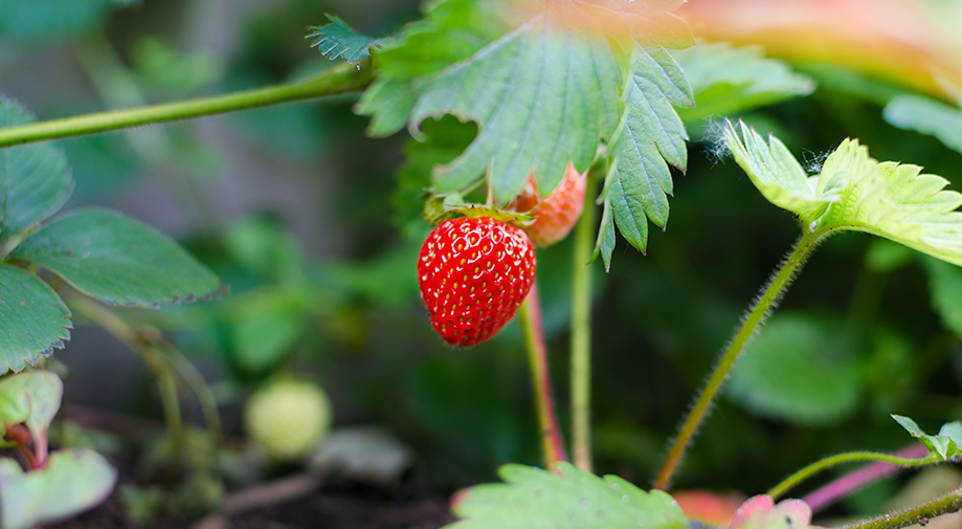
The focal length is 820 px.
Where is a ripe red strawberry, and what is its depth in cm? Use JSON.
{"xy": [474, 277], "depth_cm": 15.6}
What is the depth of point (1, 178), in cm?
18.1
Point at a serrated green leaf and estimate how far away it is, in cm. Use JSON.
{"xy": [529, 105], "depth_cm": 14.7}
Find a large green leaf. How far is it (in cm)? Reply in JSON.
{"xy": [647, 147], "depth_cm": 14.9}
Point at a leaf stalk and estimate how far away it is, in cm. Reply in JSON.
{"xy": [734, 353], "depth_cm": 16.3}
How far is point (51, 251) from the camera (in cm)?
17.4
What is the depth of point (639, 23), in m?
0.15
